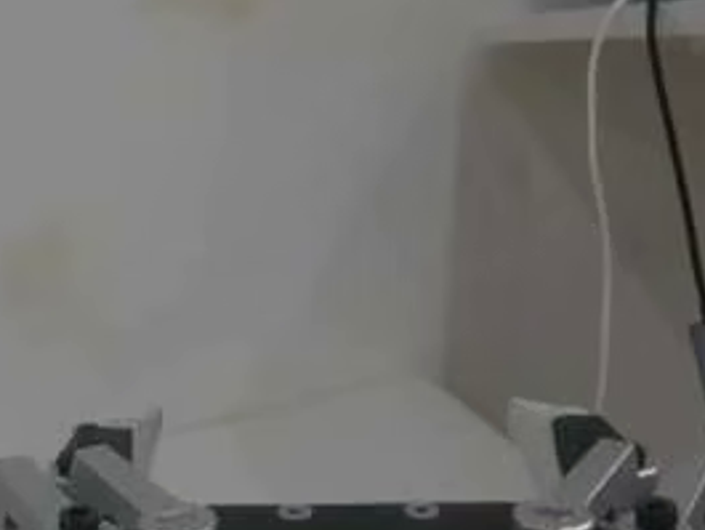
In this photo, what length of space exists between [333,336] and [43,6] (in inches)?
12.99

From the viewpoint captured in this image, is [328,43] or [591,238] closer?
[328,43]

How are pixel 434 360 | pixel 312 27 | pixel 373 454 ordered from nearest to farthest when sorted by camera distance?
pixel 373 454 → pixel 312 27 → pixel 434 360

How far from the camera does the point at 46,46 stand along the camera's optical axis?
596 mm

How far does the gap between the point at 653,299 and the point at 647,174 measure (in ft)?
0.367

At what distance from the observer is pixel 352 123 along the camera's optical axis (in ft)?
2.251

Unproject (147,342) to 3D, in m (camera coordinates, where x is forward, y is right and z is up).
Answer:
(0.651, -0.154, -0.057)

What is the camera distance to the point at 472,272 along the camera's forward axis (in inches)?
29.22

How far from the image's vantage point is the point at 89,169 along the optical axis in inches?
24.33

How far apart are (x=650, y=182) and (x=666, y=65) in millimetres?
100

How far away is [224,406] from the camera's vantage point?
26.69 inches

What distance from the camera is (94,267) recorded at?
0.629m

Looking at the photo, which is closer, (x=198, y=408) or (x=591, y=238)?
(x=198, y=408)

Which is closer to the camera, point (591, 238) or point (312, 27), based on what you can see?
point (312, 27)

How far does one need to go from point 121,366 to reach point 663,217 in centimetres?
47.5

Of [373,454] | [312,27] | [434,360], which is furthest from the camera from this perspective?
[434,360]

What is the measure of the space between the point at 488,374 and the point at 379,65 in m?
0.276

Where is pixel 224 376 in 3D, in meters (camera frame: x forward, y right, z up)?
(0.676, -0.099, -0.085)

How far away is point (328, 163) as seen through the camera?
0.684m

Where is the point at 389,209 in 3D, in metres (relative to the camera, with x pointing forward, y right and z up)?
(0.707, 0.029, 0.045)

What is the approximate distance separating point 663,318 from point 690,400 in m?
0.081

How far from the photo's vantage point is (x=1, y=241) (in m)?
0.603

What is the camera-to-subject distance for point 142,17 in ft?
2.024
